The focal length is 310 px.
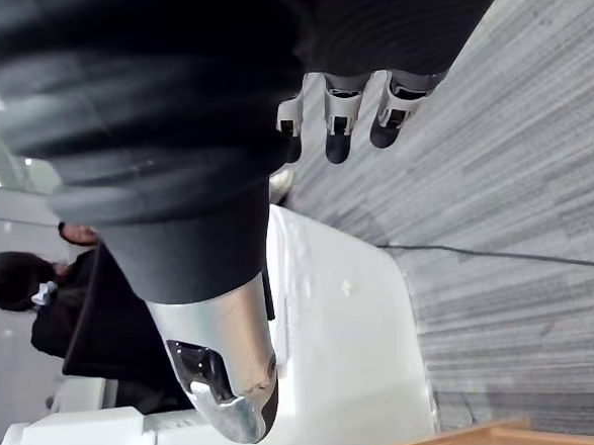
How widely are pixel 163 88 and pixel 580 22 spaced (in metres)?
0.869

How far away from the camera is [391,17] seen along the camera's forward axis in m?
0.070

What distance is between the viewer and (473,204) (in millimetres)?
728

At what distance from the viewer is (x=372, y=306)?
0.737m

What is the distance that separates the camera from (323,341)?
0.608 m

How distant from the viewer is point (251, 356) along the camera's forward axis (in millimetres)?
64

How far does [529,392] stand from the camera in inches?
22.09

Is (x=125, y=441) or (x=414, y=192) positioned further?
(x=414, y=192)

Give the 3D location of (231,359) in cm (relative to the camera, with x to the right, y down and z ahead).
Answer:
(-1.3, 2.8, 6.1)

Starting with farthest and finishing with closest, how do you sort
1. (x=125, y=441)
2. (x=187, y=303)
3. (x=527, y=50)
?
(x=527, y=50)
(x=125, y=441)
(x=187, y=303)

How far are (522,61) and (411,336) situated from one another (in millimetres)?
670

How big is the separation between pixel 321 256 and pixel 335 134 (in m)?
0.571

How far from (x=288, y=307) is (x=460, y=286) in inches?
16.10

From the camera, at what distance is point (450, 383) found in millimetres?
693

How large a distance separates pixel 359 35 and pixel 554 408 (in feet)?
2.351

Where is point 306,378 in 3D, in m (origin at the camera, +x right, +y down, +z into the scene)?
(0.015, 0.285, 0.553)

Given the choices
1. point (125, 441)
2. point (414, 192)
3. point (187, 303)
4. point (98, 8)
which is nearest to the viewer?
point (98, 8)

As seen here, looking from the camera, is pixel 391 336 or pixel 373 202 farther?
pixel 373 202

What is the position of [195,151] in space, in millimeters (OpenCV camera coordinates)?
(-16, -11, 49)

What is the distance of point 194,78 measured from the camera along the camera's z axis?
0.139 feet

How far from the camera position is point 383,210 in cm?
100.0

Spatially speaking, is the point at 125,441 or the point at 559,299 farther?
the point at 559,299

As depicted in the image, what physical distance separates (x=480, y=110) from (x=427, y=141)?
0.153m
